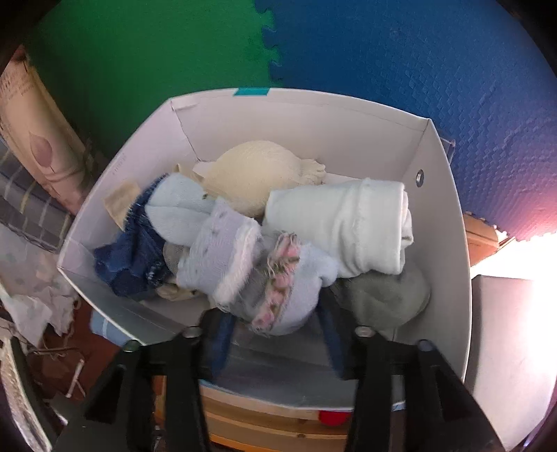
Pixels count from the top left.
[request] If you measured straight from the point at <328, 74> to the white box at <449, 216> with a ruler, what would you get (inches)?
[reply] About 11.7in apart.
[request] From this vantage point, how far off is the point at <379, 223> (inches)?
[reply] The depth is 3.8in.
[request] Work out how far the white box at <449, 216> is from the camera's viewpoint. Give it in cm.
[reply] 11.4cm.
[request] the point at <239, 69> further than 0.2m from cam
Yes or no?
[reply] yes
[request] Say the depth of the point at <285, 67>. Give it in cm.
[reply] Depth: 28.1cm.
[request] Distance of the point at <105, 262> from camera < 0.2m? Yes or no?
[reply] yes
